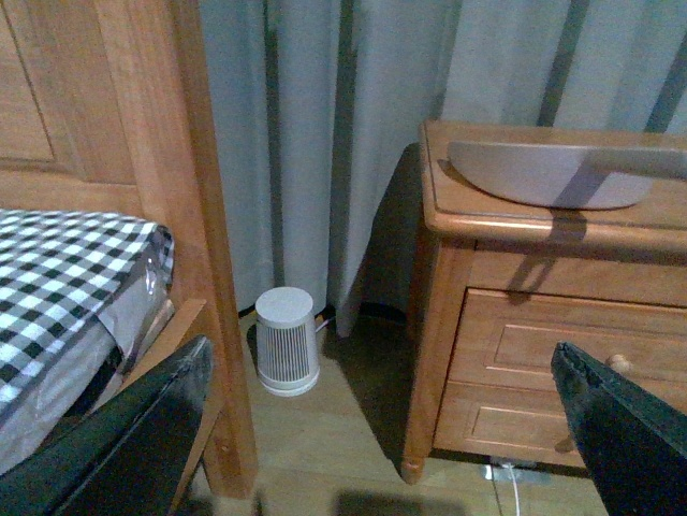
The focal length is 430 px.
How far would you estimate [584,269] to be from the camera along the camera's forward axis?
1.431 ft

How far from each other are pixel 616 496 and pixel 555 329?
1.463 feet

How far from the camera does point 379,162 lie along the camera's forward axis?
0.78 m

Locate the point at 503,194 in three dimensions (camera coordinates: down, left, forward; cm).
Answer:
(-7.1, -16.6, 43.9)

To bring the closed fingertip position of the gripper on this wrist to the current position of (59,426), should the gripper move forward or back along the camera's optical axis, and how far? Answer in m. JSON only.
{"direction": "forward", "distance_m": 0.196}

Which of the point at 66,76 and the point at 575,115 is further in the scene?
the point at 575,115

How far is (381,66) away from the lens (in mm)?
669

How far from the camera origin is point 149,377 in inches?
3.25

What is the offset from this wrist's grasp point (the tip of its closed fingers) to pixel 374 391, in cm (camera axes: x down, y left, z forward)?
(23.7, -5.4, 76.0)

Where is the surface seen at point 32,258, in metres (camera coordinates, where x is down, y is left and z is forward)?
(-0.004, 0.244, 0.333)

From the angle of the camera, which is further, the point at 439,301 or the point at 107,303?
the point at 439,301

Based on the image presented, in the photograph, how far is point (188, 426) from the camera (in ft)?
0.30

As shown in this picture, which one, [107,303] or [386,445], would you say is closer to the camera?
[107,303]

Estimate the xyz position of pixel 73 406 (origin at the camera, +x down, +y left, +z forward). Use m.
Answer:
(0.104, 0.195, 0.307)

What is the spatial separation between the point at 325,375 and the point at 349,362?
0.06m

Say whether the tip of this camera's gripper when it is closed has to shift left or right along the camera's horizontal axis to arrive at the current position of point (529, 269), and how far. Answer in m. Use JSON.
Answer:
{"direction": "right", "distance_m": 0.186}

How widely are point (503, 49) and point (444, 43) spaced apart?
0.09m

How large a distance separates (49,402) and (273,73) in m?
0.63

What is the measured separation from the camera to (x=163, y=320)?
42.4 cm

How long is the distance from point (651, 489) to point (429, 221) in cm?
36.8

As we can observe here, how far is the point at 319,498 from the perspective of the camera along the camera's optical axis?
0.68 meters

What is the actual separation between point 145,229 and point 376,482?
55.5 centimetres

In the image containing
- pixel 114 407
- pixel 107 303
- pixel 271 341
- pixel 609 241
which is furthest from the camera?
pixel 271 341

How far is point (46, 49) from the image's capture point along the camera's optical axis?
1.140ft

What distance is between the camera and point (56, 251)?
34.6 cm

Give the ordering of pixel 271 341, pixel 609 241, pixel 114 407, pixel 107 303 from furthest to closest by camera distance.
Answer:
1. pixel 271 341
2. pixel 609 241
3. pixel 107 303
4. pixel 114 407

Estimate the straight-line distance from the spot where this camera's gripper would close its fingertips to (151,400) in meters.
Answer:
0.05
